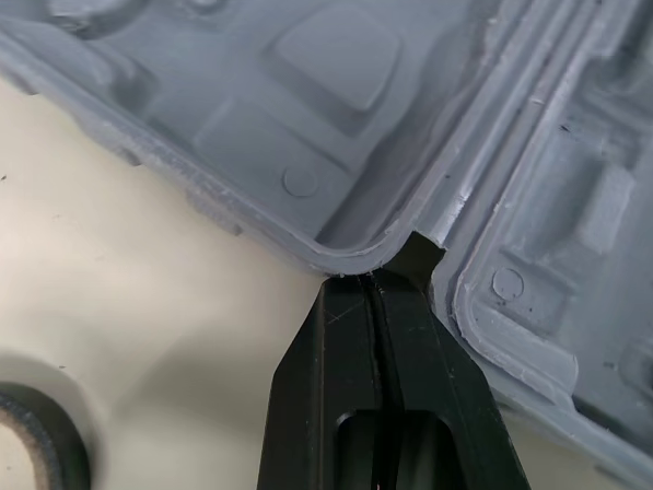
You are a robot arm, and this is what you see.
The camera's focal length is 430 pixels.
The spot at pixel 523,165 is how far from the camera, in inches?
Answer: 3.6
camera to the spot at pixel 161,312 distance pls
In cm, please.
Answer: 9.2
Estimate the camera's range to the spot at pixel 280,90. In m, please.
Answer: 0.105
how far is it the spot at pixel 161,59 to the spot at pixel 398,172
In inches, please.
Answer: 2.4
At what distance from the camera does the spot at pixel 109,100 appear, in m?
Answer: 0.083
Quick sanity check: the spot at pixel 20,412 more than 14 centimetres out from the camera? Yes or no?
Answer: No
